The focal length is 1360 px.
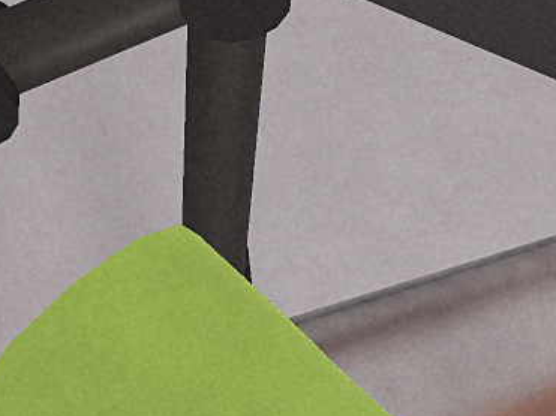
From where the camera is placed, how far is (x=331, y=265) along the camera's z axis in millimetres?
1130

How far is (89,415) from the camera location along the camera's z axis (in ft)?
0.966

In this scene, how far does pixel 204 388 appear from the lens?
29.7 cm

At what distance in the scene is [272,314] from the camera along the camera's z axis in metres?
0.324

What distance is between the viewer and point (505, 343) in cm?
37.4

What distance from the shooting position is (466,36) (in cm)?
272.3

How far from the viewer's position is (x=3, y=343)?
0.997m

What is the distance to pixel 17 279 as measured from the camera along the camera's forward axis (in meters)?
1.034

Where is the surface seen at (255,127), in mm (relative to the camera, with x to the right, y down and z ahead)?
(-13, -45, 765)

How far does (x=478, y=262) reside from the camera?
422 mm
